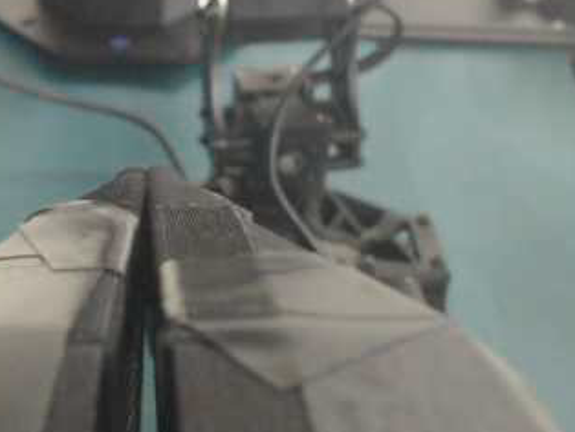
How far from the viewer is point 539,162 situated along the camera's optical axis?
2.404 feet

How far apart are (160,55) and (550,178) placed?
0.831 ft

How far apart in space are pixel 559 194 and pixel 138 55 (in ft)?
0.90

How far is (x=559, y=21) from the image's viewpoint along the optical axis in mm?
868

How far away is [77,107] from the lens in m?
0.71

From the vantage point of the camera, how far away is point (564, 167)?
73.1 centimetres

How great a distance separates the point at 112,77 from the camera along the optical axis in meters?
0.74

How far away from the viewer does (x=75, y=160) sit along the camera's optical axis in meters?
0.68

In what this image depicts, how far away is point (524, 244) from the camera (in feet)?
2.21

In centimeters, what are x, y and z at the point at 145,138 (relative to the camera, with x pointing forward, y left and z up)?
(70.3, 8.6, 4.7)

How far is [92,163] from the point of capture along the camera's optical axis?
0.68 m

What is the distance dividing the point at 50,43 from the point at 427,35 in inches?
10.29

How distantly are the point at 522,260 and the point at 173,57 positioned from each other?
25.4 centimetres

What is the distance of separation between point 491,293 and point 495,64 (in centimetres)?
22.3

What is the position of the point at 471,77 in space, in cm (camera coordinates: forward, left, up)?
(79.3, -12.3, 9.3)

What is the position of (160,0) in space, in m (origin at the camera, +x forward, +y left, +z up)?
(0.755, 0.083, 0.141)

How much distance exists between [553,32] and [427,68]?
110 mm

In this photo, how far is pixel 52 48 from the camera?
74.1 centimetres
